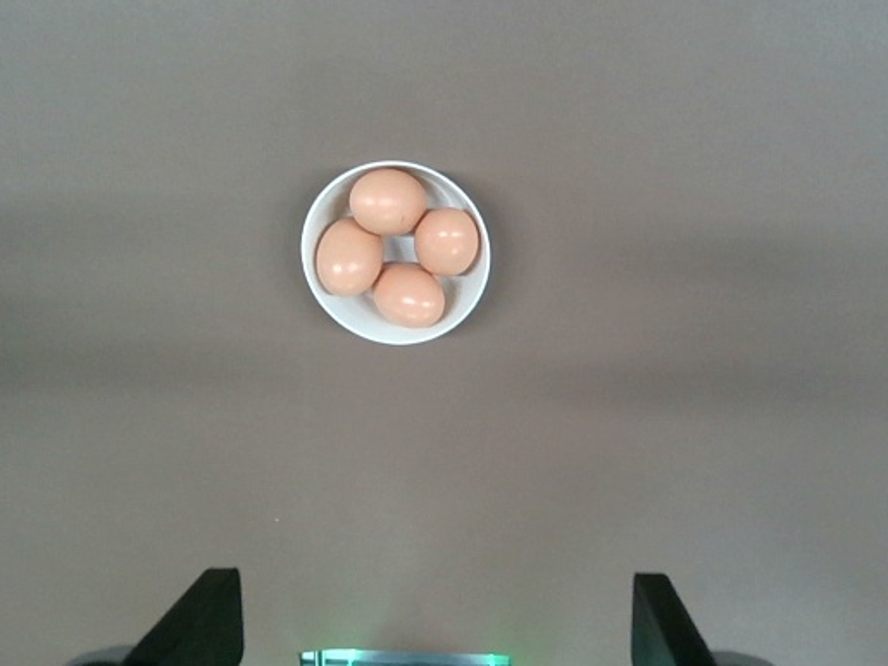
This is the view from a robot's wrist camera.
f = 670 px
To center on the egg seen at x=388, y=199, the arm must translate left.
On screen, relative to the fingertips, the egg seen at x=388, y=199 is higher.
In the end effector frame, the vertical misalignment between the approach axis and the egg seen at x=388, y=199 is 11.9 cm up.
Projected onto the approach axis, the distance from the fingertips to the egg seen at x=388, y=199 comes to 25.8 cm.
